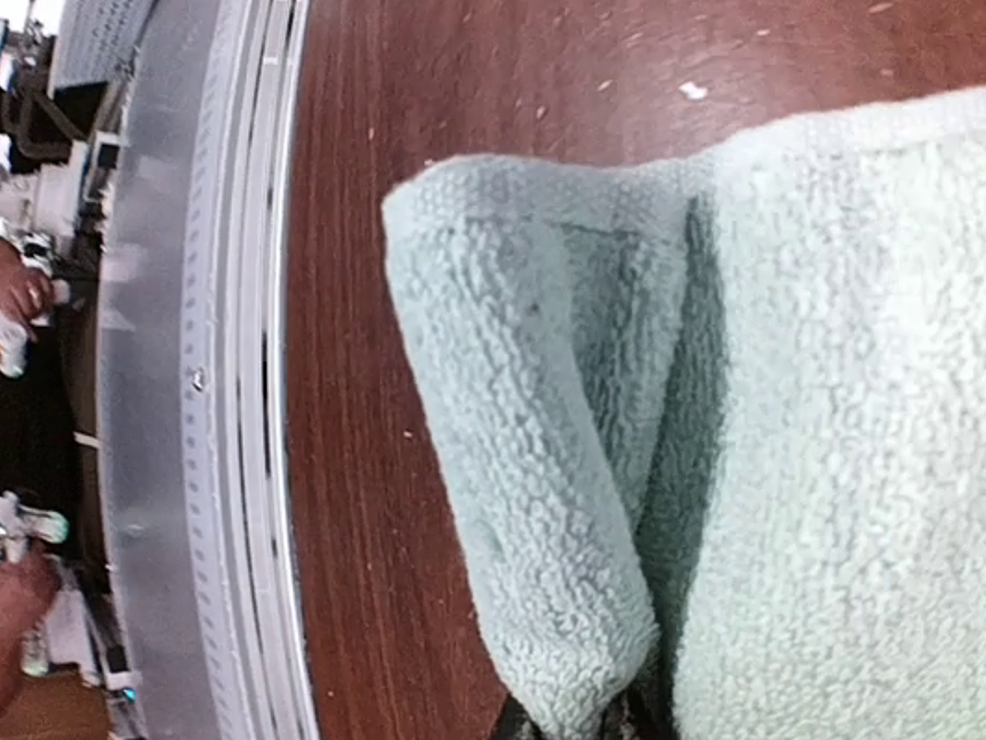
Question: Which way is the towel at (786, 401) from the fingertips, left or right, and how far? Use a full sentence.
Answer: The side-to-side move that centers the gripper on the towel at (786, 401) is 2.7 cm right.

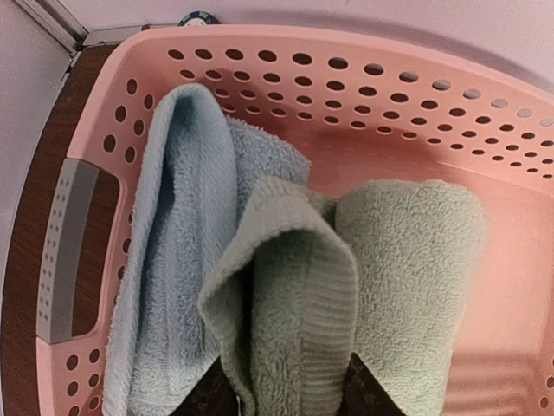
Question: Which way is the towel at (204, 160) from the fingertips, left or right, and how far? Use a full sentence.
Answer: The side-to-side move that centers the gripper on the towel at (204, 160) is 3.3 cm left.

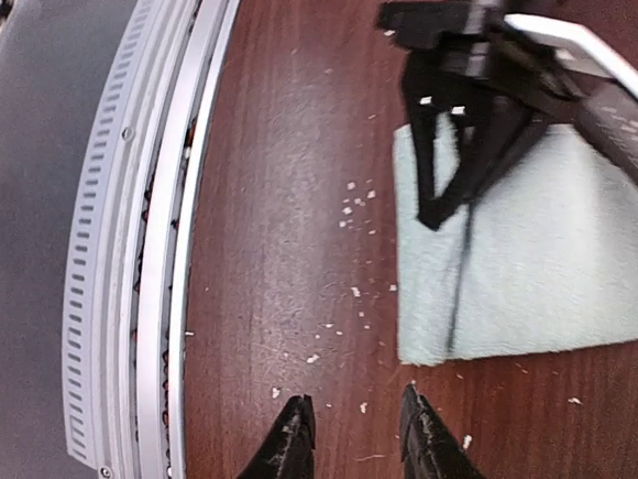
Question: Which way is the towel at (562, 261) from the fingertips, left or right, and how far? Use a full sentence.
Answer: The side-to-side move that centers the gripper on the towel at (562, 261) is 11.2 cm right.

